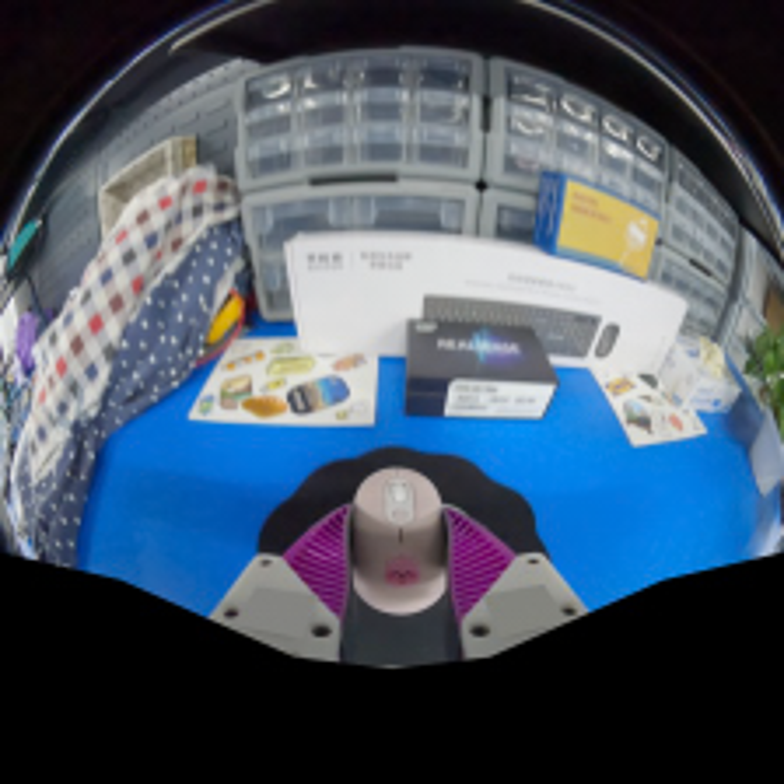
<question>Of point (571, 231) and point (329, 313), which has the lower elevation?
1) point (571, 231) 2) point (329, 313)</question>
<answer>2</answer>
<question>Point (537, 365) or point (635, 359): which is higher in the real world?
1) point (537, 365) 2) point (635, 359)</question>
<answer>1</answer>
